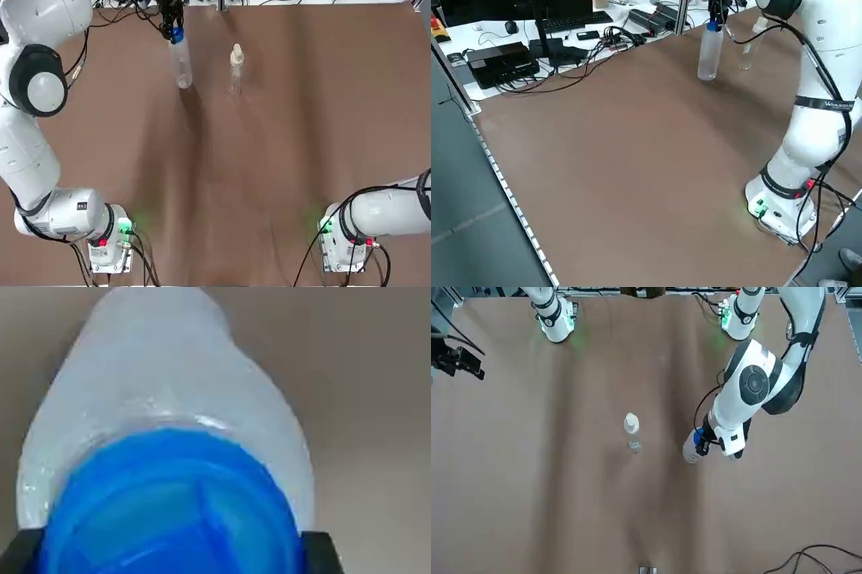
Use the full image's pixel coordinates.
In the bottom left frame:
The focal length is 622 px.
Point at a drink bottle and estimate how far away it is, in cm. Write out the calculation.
Position in the image: (157, 381)
Opposite edges: (19, 476), (312, 522)
Apparent span = √((312 − 19)² + (522 − 476)²) = 297 px
True span ≈ 8.0 cm
Distance from the camera = focal length × true span ÷ apparent span = 622 × 8.0 ÷ 297 = 16.8 cm
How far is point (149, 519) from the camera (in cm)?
13.7
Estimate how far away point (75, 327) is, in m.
0.397
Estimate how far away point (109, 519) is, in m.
0.137
